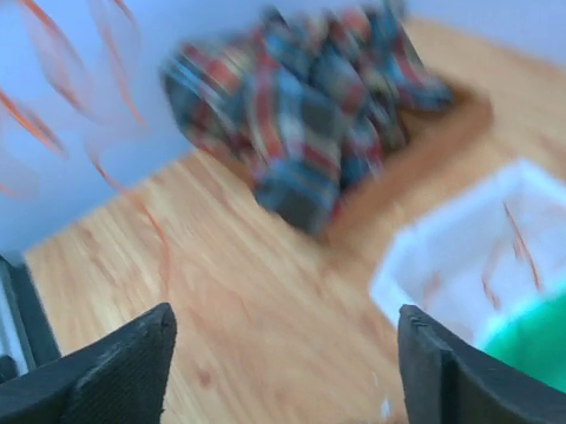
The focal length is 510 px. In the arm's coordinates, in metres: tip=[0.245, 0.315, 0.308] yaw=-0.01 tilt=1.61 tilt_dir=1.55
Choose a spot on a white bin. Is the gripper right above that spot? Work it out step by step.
White bin: pixel (460, 271)
Spot straight below the gripper: below the image
Gap right in the image ≈ 0.098 m
Gap up in the image ≈ 0.234 m
Image right, in the arm's axes = (cos(yaw), sin(yaw)) = (cos(-0.01), sin(-0.01)) = (1.000, -0.010)
Image up, in the arm's axes = (-sin(yaw), cos(yaw)) = (0.010, 1.000)
Move = gap right · image right + gap up · image up = 0.098 · (1.000, -0.010) + 0.234 · (0.010, 1.000) = (0.100, 0.233) m
New position = tip + move = (0.245, 0.315) + (0.100, 0.233) = (0.345, 0.548) m
Length of the move = √(0.100² + 0.233²) = 0.254 m
Lined up (within 0.02 m)? 0.254 ≥ 0.02, so no
